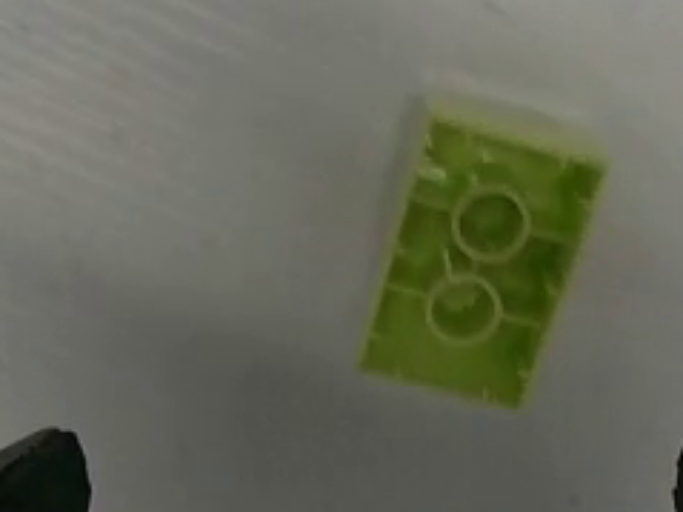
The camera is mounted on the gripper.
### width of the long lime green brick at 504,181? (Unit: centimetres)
3.1

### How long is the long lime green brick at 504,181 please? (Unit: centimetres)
5.3

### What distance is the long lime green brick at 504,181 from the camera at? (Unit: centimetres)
19.5

